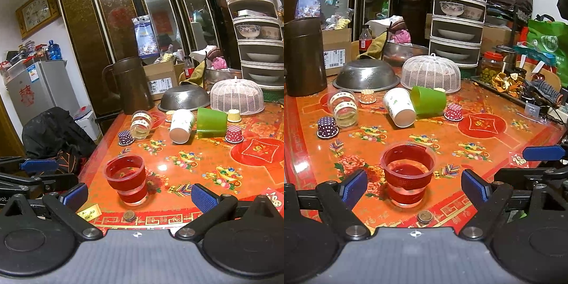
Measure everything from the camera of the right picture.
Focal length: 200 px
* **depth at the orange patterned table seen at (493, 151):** 402 mm
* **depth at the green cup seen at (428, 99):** 473 mm
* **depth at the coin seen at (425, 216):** 252 mm
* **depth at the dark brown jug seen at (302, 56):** 518 mm
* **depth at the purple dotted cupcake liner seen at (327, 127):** 381 mm
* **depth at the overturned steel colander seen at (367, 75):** 625 mm
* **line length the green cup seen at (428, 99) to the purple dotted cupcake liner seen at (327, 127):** 243 mm
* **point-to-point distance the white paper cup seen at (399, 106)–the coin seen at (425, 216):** 245 mm
